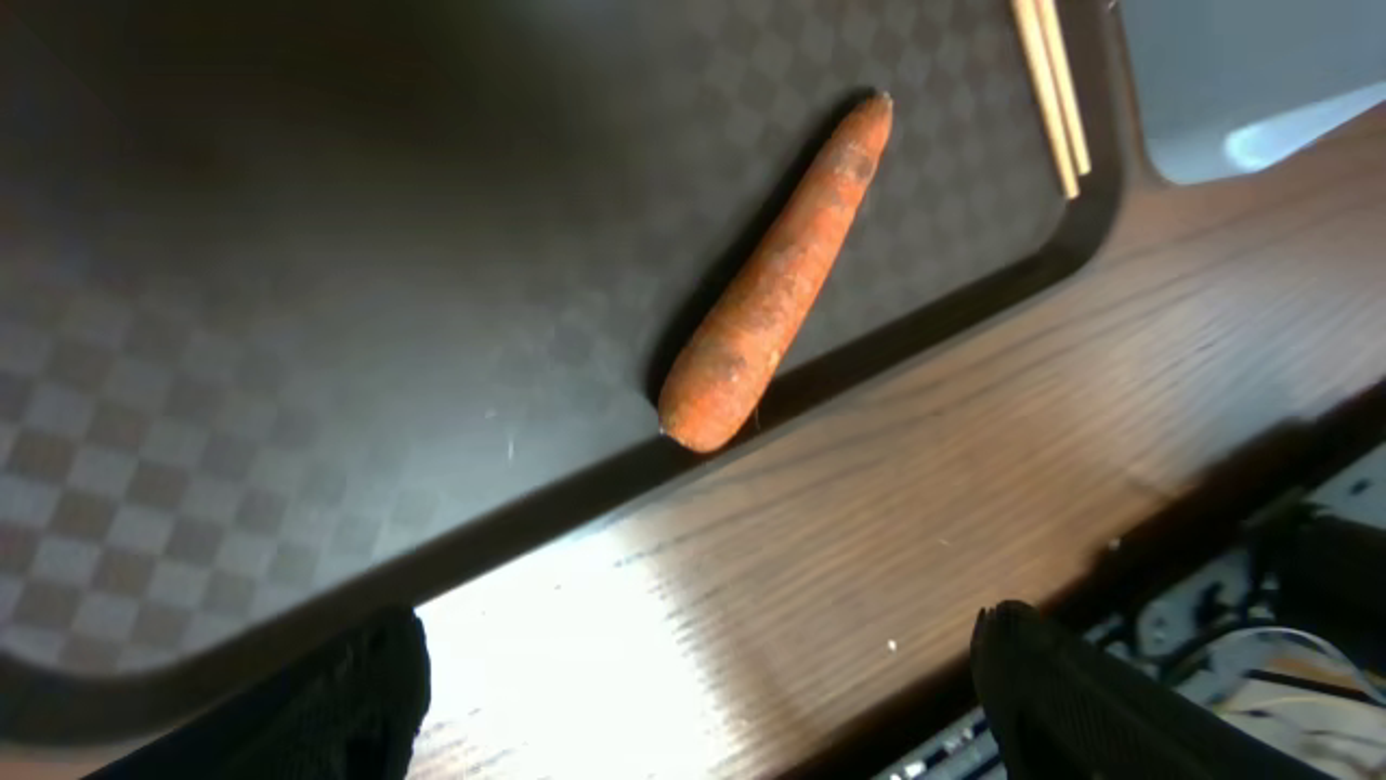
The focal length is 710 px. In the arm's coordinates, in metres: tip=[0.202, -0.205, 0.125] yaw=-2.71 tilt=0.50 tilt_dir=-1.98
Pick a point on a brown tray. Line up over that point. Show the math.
Brown tray: at (382, 226)
Going straight down, the gripper lands at: (530, 446)
Error right in the picture: about -0.040 m
Error up in the picture: about 0.065 m
Picture right, in the arm's axes = (cos(yaw), sin(yaw)) = (cos(-2.71), sin(-2.71)) = (-0.908, -0.418)
Picture up, in the arm's axes = (-sin(yaw), cos(yaw)) = (0.418, -0.908)
Move = error right * picture right + error up * picture up = -0.040 * (-0.908, -0.418) + 0.065 * (0.418, -0.908) = (0.063, -0.042) m
Target = tip + move = (0.202, -0.205) + (0.063, -0.042) = (0.265, -0.247) m
Length of the move = sqrt(0.063^2 + (-0.042)^2) = 0.076 m
Lined up before the move (within 0.02 m)? 0.076 >= 0.02, so no
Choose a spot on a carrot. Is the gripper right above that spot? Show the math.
Carrot: at (743, 336)
Going straight down, the gripper lands at: (530, 446)
Error right in the picture: about 0.059 m
Error up in the picture: about 0.035 m
Picture right, in the arm's axes = (cos(yaw), sin(yaw)) = (cos(-2.71), sin(-2.71)) = (-0.908, -0.418)
Picture up, in the arm's axes = (-sin(yaw), cos(yaw)) = (0.418, -0.908)
Move = error right * picture right + error up * picture up = 0.059 * (-0.908, -0.418) + 0.035 * (0.418, -0.908) = (-0.039, -0.056) m
Target = tip + move = (0.202, -0.205) + (-0.039, -0.056) = (0.163, -0.261) m
Length of the move = sqrt((-0.039)^2 + (-0.056)^2) = 0.068 m
Lined up (within 0.02 m)? 0.068 >= 0.02, so no
